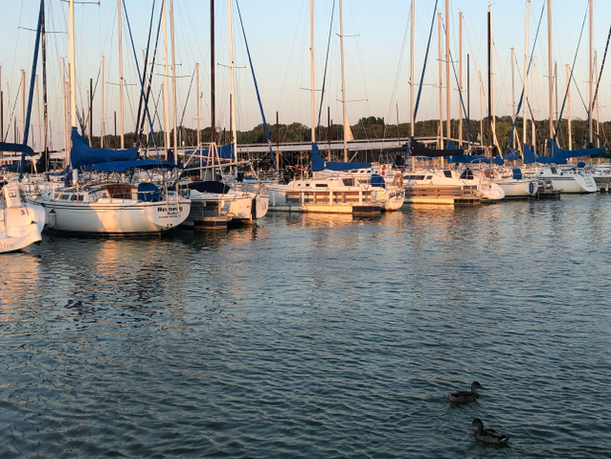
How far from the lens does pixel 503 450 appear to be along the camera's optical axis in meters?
11.0

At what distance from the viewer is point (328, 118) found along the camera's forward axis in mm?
64490

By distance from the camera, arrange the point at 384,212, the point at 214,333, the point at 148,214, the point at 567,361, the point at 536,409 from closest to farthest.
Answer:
the point at 536,409, the point at 567,361, the point at 214,333, the point at 148,214, the point at 384,212

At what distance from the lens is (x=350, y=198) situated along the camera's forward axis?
5057 cm

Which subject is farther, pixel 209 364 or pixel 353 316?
pixel 353 316

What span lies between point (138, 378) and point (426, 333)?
277 inches

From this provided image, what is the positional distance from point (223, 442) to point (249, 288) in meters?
12.8

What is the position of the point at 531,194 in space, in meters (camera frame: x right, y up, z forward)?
(19.91, 3.08, 61.28)

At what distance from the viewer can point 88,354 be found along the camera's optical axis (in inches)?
667

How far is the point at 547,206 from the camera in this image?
180 feet

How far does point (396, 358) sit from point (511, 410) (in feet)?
12.1

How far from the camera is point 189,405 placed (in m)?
13.4

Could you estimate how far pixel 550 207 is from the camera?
2124 inches

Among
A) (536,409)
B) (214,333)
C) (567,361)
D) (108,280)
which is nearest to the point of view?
(536,409)

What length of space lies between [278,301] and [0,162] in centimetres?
5250

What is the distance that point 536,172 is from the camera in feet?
214

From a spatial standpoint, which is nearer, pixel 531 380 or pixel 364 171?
pixel 531 380

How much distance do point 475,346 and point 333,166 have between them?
1481 inches

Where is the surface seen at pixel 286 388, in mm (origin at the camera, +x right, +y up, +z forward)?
(-341, -3053, 14093)

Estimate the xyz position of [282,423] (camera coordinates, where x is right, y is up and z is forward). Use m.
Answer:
(-0.36, -3.26, 12.41)

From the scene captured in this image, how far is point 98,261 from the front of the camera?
3066 cm

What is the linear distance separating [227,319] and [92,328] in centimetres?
346

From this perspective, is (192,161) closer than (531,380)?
No
